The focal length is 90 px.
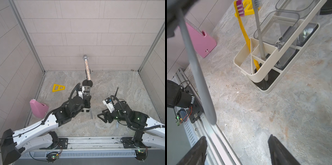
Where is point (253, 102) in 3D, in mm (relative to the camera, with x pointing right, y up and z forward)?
(10, -61, 295)

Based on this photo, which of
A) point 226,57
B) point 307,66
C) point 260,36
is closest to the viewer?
point 260,36

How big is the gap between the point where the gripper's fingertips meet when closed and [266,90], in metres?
0.193

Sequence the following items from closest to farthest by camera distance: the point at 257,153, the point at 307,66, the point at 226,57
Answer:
the point at 257,153 → the point at 307,66 → the point at 226,57

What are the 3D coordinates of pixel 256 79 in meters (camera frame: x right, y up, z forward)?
(0.013, 0.004, 0.209)

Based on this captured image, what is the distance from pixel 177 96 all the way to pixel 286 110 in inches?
15.64

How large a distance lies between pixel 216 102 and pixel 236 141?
159mm

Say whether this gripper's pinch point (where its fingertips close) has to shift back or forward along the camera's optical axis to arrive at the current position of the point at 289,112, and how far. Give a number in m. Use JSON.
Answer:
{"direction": "forward", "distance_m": 0.156}

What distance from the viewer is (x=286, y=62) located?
0.280 metres

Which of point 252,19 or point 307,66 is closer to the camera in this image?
point 307,66

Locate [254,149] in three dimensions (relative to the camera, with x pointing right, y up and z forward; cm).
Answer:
(1.1, -17.0, 24.5)

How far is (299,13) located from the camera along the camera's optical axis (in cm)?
20.8

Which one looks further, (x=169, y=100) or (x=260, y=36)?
(x=169, y=100)

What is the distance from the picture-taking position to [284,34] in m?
0.217

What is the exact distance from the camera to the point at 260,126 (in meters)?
0.261

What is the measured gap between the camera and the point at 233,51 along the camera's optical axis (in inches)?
16.76

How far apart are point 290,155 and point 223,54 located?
442 mm

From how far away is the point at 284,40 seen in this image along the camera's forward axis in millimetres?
200

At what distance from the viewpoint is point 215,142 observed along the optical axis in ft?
0.961

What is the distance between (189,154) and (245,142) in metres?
0.232

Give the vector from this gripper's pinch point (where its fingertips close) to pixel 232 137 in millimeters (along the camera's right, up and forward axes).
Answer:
(-43, -107, 188)

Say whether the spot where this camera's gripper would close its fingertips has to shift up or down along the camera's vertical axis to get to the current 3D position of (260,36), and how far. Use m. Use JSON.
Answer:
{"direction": "up", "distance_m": 0.142}

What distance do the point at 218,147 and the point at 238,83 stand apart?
21.0 centimetres

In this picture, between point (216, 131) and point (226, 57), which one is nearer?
point (216, 131)

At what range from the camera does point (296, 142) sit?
220mm

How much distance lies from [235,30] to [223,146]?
0.480 meters

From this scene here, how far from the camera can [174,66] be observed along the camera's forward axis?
575mm
